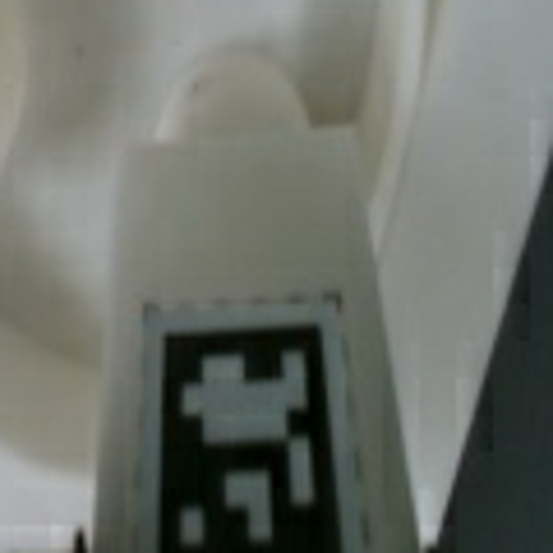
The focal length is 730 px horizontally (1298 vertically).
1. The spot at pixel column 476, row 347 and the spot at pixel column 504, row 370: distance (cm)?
~4.0 cm.
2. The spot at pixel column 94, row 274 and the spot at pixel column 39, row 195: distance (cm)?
~1.4 cm.
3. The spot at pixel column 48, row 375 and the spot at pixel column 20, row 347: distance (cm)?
~0.6 cm.
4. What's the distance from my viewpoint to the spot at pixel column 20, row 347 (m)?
~0.143 m.
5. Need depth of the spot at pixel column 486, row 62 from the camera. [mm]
~109 mm.
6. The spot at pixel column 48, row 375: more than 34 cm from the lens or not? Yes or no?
No.
